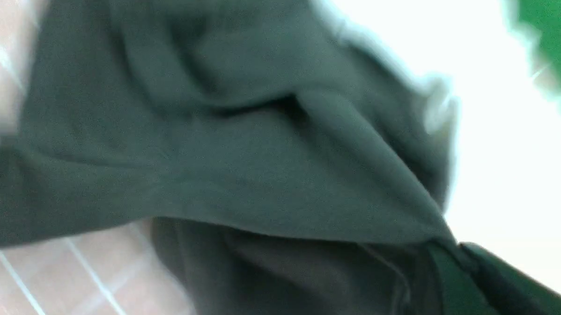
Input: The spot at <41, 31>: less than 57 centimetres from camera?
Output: Yes
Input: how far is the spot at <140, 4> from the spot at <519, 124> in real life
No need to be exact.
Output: About 33 centimetres
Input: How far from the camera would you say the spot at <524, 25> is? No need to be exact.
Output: About 35 centimetres
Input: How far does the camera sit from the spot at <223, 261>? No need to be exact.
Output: About 31 centimetres
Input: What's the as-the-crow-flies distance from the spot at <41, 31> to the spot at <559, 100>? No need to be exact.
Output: About 44 centimetres
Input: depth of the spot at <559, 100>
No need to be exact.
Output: About 36 centimetres
